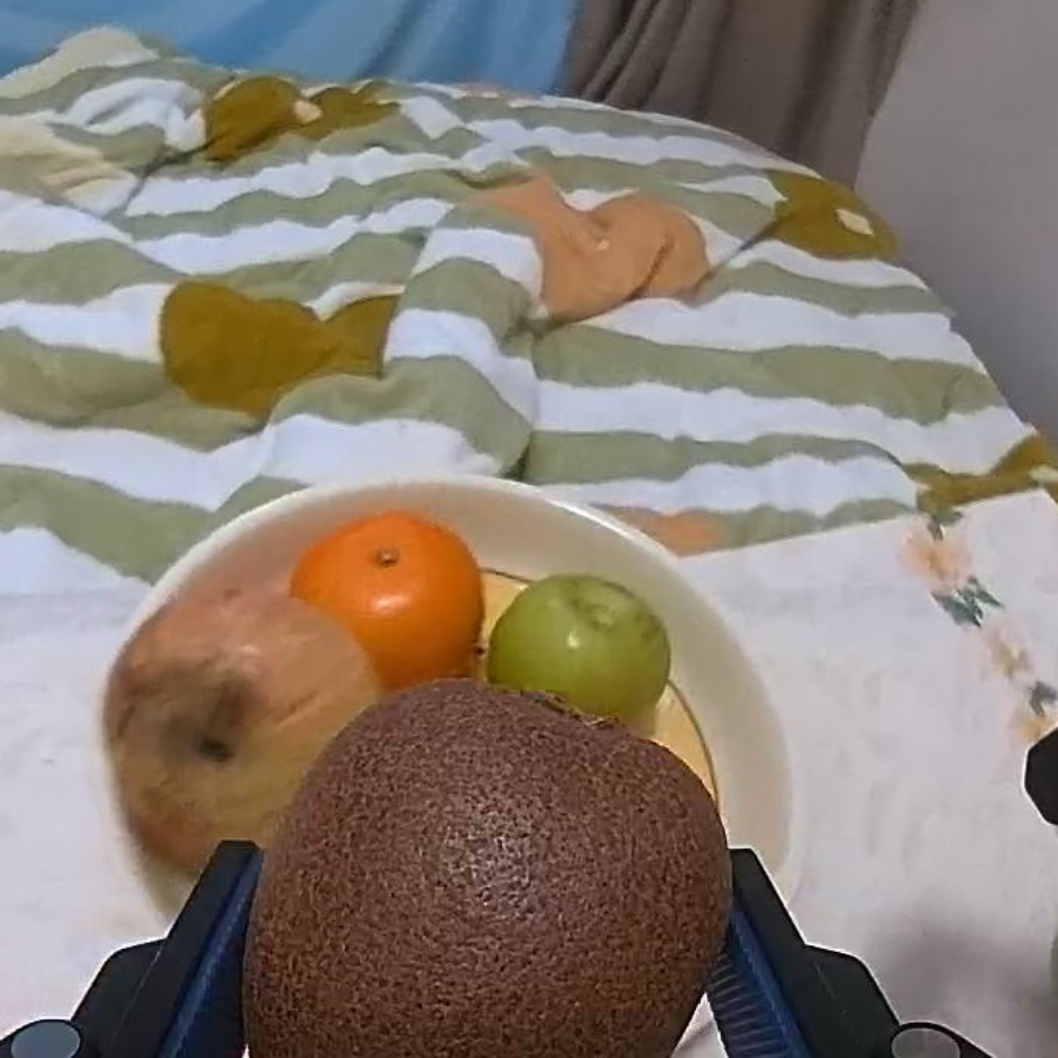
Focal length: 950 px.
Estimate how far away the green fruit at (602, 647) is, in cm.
26.4
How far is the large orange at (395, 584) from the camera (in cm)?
27.1
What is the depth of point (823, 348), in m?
0.80
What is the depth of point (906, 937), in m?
0.27
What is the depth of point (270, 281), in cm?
75.0
